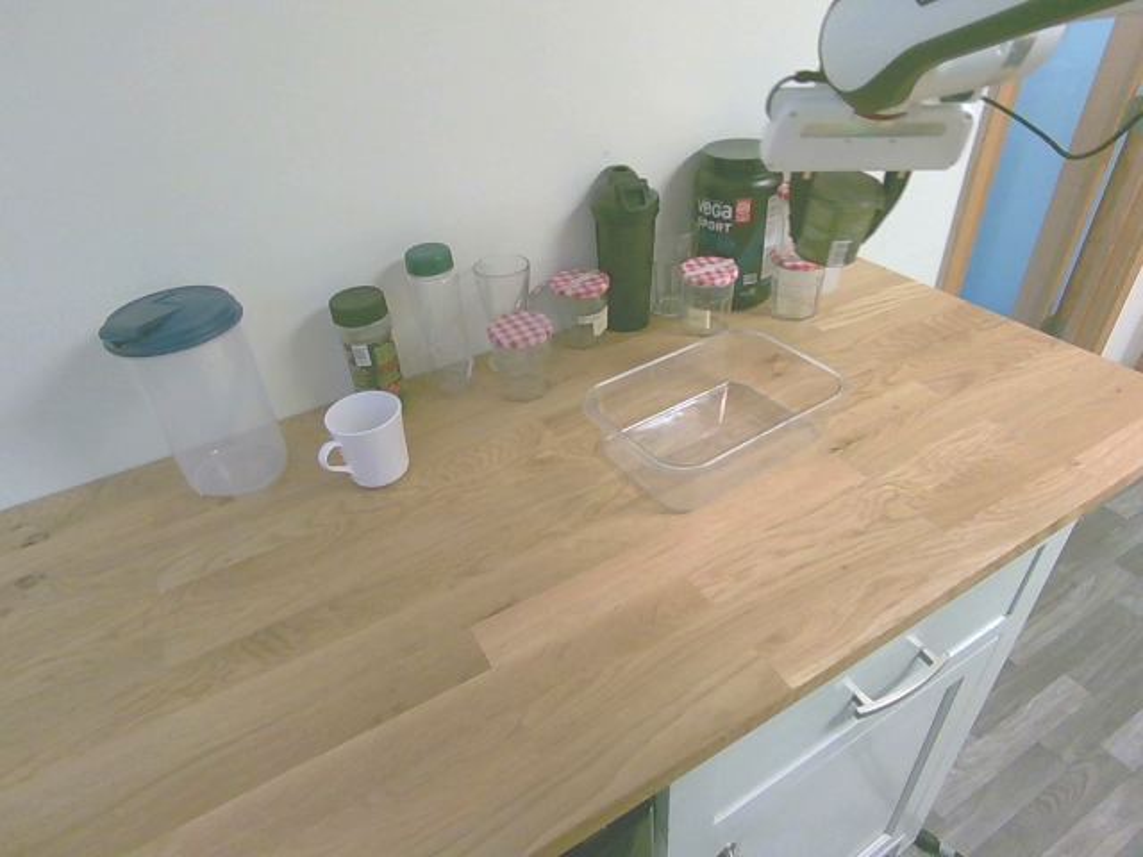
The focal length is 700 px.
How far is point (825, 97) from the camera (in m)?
0.66
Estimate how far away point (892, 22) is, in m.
0.47
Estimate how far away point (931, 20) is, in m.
0.45
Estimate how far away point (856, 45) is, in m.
0.50
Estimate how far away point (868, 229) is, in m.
0.78
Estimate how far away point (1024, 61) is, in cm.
51.8
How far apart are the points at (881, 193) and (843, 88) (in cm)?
25.3
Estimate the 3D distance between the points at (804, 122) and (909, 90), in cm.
17.9
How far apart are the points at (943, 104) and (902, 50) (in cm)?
21.0
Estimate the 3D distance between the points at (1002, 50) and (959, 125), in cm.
17.8
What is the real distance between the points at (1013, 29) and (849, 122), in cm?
27.2
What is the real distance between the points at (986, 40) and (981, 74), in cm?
10.8
